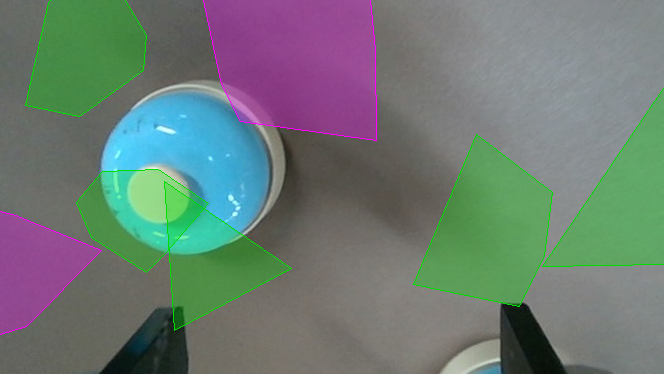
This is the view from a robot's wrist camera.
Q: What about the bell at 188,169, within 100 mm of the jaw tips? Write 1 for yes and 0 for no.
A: 1
